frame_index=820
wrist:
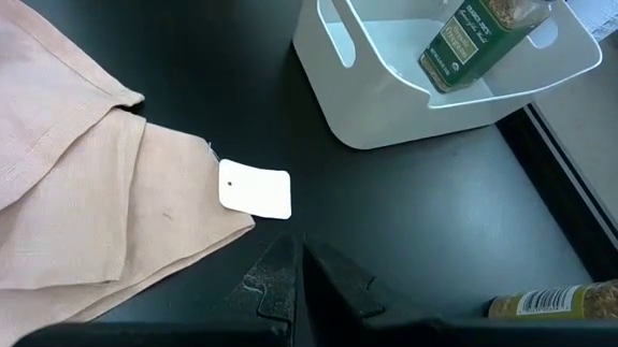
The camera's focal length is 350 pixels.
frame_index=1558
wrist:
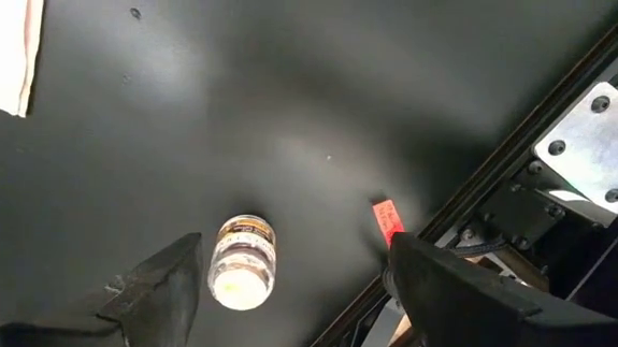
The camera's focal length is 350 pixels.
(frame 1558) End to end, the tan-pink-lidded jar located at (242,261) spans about 2.5 in.
